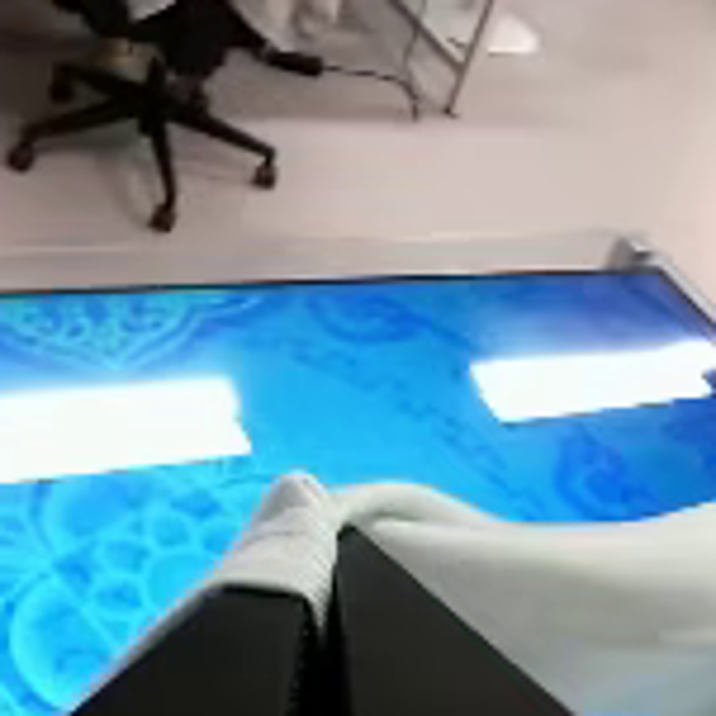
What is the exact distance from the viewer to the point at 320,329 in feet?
4.123

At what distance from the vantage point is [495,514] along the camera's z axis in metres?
1.099

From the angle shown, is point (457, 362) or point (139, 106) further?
point (139, 106)

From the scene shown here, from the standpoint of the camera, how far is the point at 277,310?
1262mm

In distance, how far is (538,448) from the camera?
3.915ft

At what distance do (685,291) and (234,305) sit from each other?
2.089 feet

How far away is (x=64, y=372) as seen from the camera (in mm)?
1095

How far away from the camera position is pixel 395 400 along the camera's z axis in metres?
1.192

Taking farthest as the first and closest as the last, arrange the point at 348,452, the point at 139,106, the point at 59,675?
the point at 139,106, the point at 348,452, the point at 59,675

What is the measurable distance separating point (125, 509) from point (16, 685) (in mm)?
199

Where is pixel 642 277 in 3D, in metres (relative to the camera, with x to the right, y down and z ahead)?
(0.379, -0.107, 1.536)

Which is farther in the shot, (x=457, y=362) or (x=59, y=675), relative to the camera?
(x=457, y=362)

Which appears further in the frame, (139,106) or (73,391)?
(139,106)

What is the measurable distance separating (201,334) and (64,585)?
0.367 m

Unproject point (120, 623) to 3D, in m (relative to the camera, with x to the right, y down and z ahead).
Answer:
(-0.186, 0.209, 0.885)

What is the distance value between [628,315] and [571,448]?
0.306 m

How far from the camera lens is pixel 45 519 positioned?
3.108ft

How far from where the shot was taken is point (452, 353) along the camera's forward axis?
1286 mm

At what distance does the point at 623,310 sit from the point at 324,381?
464mm

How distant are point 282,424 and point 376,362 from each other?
16.2 cm

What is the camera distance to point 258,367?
1.177 m

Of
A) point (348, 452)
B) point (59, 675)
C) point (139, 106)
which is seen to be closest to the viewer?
point (59, 675)

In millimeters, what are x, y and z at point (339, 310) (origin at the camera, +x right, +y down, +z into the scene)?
(-22, -54, 1292)
